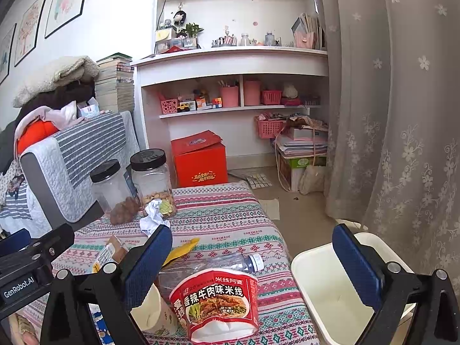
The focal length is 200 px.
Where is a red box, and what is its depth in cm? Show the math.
Pixel: (198, 155)
Opposite edges: (174, 160), (225, 155)
Span in pixels = √((225 - 174)² + (160 - 155)²) = 51 px
True span ≈ 25.4 cm
Distance from the camera = focal length · true span / span in pixels = 200 · 25.4 / 51 = 99.6 cm
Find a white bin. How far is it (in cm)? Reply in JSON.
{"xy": [339, 313], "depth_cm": 39.9}
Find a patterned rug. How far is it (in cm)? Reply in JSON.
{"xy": [227, 217], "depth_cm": 47.3}
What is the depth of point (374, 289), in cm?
5.8
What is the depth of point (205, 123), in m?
1.24
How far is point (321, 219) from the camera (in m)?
0.85
